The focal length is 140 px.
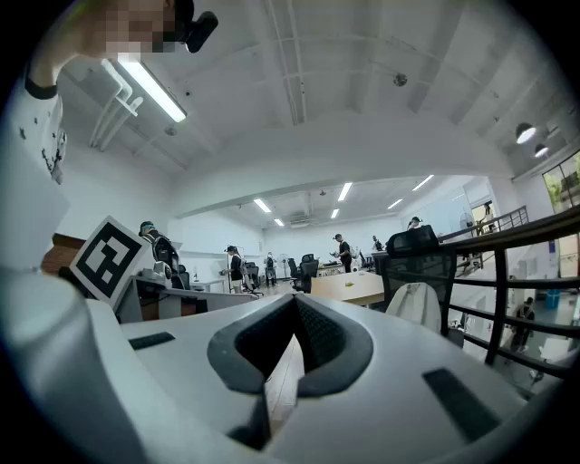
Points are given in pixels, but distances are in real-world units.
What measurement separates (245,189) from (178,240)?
1.97 metres

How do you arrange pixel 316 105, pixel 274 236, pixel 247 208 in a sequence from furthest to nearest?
pixel 274 236 → pixel 247 208 → pixel 316 105

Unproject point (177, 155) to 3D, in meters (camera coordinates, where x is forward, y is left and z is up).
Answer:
(2.221, 2.474, 1.584)

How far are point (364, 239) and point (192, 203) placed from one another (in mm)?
5915

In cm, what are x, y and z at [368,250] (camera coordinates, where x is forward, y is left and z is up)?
(526.7, -318.7, -90.7)

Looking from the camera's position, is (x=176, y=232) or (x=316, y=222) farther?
(x=316, y=222)

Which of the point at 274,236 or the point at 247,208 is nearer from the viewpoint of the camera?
the point at 247,208

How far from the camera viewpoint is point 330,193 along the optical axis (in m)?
4.73

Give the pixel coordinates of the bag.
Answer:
[414, 304]

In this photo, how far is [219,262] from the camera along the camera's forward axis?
3.75m

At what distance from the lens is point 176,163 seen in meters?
2.28

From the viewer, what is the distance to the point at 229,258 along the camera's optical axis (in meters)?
3.98

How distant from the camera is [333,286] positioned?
1334 mm

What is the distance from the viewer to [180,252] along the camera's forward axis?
8.568ft

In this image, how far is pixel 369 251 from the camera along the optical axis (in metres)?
5.25

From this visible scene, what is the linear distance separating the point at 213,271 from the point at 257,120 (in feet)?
12.45

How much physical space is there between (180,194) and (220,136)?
4.775 feet

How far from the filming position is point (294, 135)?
2126 millimetres
